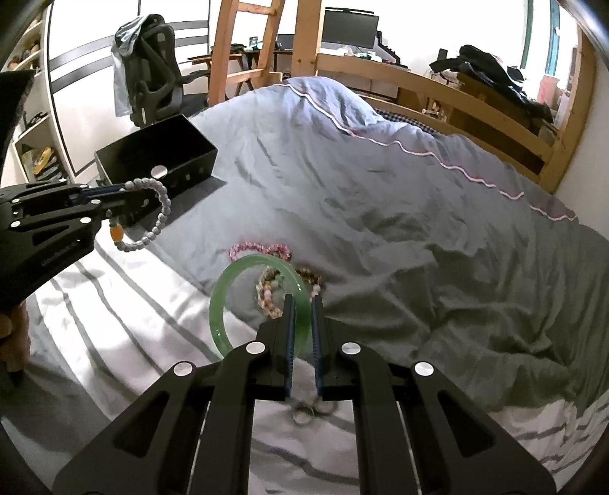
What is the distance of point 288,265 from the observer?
137mm

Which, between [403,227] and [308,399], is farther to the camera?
[403,227]

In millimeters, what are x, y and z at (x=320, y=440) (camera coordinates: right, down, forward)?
(13, 165, 150)

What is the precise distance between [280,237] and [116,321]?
0.224 metres

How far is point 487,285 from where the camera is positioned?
0.822 ft

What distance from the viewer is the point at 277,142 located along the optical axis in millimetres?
410

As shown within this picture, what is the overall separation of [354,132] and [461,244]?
1.202ft

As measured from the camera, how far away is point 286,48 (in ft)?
4.353

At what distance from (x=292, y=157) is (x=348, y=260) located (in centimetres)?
22.7

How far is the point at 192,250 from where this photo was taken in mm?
269

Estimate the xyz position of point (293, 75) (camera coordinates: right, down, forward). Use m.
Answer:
(-0.044, -0.660, 0.733)

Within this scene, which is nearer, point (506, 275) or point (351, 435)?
point (351, 435)

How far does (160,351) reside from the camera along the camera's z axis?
0.582 feet

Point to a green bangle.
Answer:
(228, 301)

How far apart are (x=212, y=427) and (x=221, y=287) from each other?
118 millimetres

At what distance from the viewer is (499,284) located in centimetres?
25.0

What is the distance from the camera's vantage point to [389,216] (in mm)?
324
